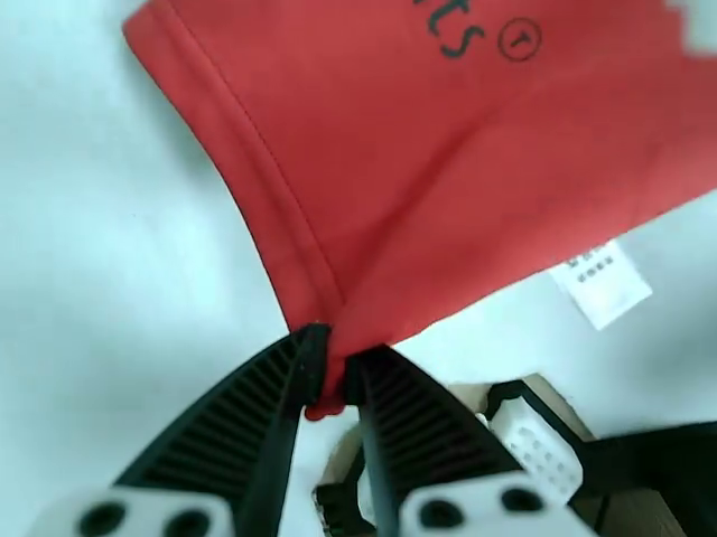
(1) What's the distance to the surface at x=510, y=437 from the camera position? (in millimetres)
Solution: 222
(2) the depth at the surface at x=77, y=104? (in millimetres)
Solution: 168
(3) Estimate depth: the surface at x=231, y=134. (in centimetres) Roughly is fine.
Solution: 16
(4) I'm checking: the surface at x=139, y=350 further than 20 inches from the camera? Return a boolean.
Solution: false
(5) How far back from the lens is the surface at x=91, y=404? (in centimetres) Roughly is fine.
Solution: 23
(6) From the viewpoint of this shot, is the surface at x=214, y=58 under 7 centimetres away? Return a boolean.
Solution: false
